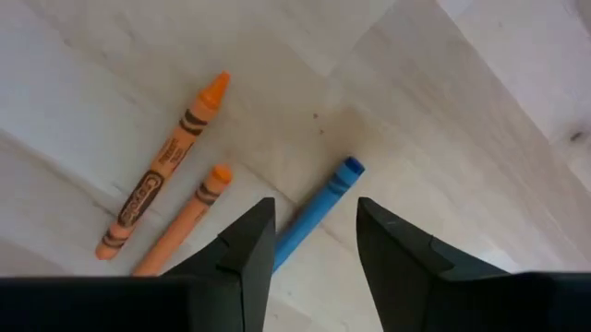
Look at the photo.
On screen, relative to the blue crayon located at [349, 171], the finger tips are lower.
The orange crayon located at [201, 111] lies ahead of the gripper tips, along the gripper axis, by 7 mm.
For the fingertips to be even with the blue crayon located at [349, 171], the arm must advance 10 mm.
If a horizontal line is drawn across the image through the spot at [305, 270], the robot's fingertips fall above it.
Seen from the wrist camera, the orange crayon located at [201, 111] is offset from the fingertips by 42 mm left.
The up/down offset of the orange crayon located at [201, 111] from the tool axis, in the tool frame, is 36 mm up.
